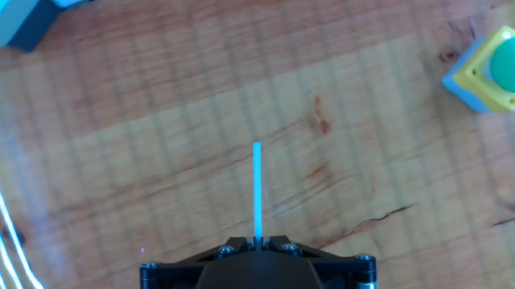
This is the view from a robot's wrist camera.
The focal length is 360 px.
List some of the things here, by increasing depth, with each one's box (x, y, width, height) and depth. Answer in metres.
1. yellow and blue block: [442, 26, 73, 87]; 0.405 m
2. blue box: [0, 0, 64, 51]; 0.447 m

